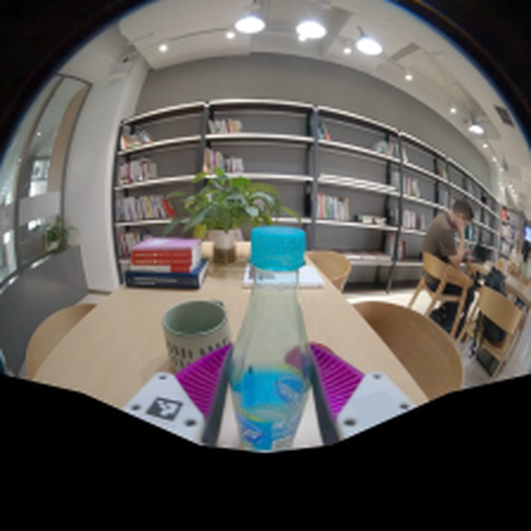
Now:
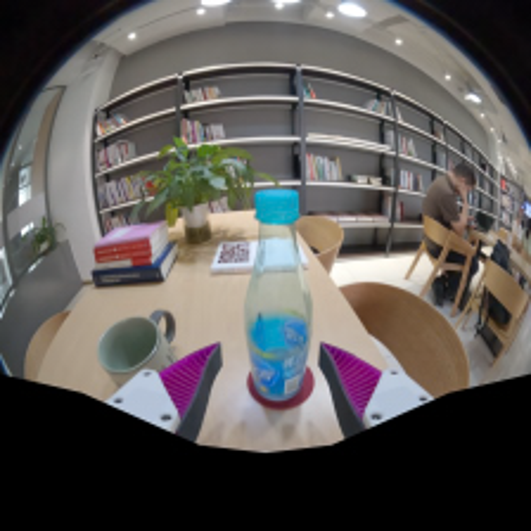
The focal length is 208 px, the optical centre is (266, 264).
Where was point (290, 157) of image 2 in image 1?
[302, 196]
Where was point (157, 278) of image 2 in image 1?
[194, 285]
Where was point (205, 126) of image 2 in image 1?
[226, 158]
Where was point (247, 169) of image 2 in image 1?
[276, 204]
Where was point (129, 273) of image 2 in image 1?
[165, 278]
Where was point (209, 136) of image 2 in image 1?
[229, 168]
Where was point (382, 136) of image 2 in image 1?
[388, 177]
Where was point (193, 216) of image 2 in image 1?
[222, 239]
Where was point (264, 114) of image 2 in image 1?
[281, 153]
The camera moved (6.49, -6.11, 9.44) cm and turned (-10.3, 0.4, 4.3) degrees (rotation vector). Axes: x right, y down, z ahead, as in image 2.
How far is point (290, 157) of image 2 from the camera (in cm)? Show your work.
Match in image 1: (302, 196)
Lens distortion: too large to triangulate
Depth ≈ 190.9 cm
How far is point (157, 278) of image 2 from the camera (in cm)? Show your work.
Match in image 1: (194, 285)
Lens distortion: too large to triangulate
Depth ≈ 47.1 cm
